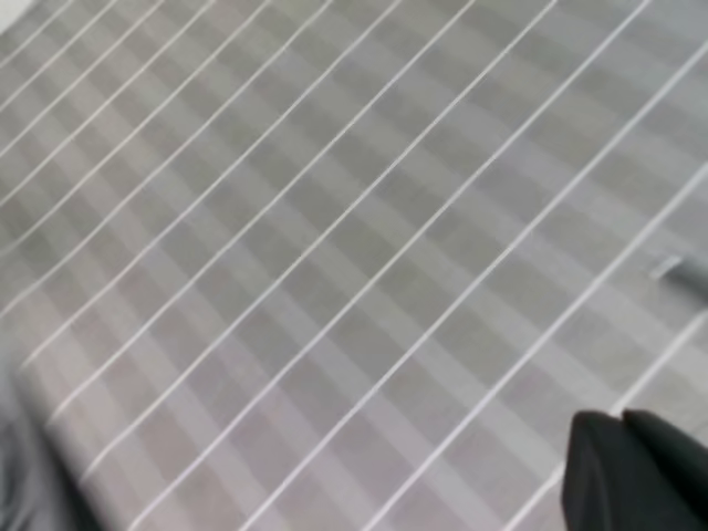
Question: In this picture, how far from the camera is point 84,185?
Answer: about 47.4 cm

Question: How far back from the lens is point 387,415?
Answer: about 34.2 cm

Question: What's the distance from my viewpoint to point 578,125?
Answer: about 37.4 cm

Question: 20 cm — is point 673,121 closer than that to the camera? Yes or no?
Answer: no

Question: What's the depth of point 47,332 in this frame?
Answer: about 43.1 cm

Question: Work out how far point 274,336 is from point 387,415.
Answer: about 8.0 cm

